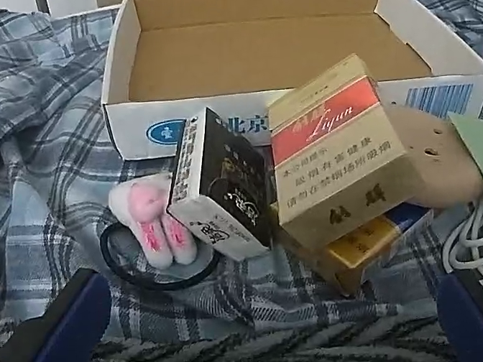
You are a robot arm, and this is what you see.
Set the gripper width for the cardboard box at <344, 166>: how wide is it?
Approximately 54 millimeters.
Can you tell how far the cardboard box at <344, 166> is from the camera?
Approximately 167 millimeters.
